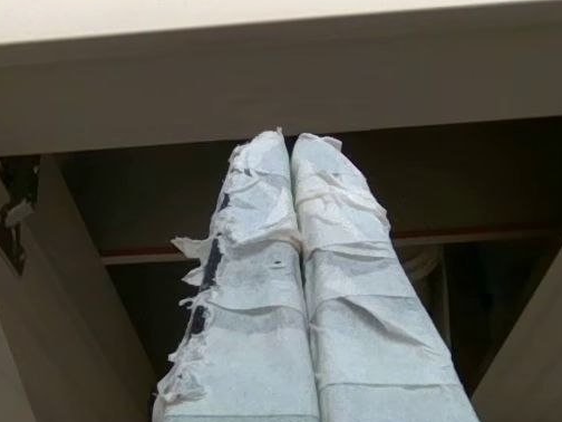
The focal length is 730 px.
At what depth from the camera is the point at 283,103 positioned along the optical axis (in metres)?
0.41

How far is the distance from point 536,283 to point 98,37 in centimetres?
43.1

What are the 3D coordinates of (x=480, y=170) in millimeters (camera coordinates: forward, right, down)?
(809, 215, -45)

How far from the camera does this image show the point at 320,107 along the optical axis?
0.42 m

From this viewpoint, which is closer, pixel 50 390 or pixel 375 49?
pixel 375 49

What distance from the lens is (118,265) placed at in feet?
2.77

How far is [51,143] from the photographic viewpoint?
0.43m

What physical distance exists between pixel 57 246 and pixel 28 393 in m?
0.12

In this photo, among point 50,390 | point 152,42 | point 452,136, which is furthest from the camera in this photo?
point 452,136

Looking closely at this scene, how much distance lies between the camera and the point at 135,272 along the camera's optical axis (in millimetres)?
866

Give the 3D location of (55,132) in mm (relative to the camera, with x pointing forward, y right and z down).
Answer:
(418, -134, -46)

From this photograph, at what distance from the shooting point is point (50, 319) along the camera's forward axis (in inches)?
21.59

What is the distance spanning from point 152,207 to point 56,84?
0.41 m

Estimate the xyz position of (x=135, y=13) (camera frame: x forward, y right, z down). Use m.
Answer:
(0.350, -0.072, -0.097)

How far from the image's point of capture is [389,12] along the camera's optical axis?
0.35 meters

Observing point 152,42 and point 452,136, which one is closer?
point 152,42

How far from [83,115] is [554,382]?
0.65 metres

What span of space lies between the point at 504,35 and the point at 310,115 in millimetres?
112

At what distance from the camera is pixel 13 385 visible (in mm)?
476

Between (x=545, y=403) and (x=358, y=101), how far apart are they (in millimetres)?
628

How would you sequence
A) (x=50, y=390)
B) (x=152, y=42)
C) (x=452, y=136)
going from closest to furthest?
(x=152, y=42)
(x=50, y=390)
(x=452, y=136)

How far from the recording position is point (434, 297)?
890 millimetres
